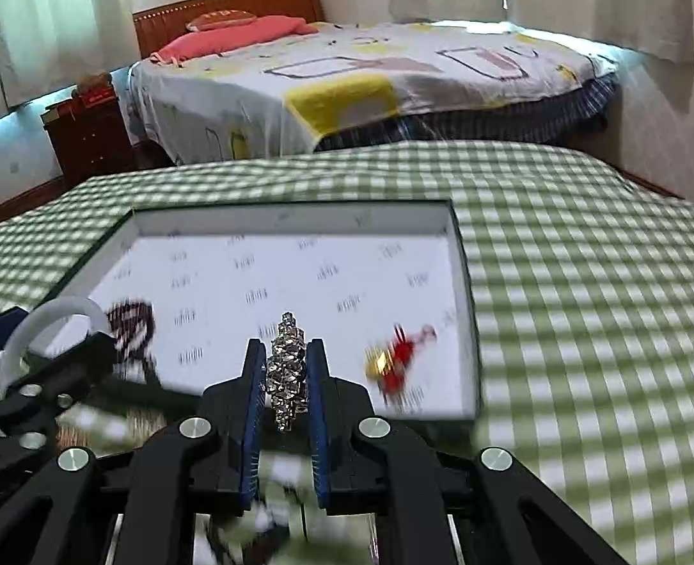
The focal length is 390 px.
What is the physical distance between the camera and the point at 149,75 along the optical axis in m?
1.51

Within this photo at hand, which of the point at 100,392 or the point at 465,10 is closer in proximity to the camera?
the point at 100,392

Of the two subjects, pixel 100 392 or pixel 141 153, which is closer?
pixel 100 392

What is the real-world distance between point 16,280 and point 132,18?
2.26 meters

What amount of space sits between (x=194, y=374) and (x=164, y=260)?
158mm

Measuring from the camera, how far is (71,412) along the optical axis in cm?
21.8

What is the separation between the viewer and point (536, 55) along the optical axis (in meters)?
1.06

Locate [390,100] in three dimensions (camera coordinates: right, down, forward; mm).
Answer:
(89, -330, 671)

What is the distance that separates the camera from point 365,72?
693 mm

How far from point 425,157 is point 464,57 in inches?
24.56

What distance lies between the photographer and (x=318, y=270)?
0.33m

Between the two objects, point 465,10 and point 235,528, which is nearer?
point 235,528

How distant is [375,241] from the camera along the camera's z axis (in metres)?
0.35

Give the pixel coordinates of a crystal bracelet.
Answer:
(288,376)

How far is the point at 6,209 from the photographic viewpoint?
70.80 inches

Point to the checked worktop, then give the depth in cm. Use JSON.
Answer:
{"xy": [606, 354], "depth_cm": 23.0}

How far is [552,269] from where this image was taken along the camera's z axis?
30.4 cm

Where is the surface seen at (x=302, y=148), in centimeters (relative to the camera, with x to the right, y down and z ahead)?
(-6.7, -21.2, 60.2)

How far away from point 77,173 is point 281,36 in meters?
1.43
